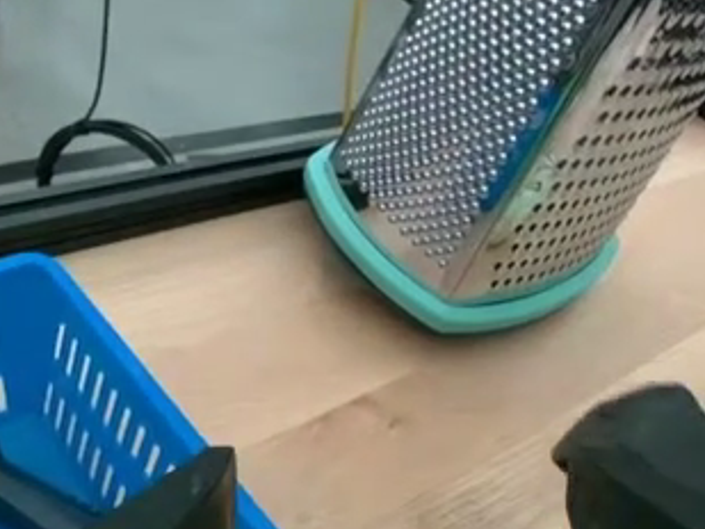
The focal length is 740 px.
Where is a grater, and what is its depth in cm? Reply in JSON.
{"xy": [578, 23], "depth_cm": 22.6}
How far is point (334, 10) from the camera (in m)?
2.71
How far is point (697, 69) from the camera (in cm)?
26.4
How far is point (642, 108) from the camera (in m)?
0.26
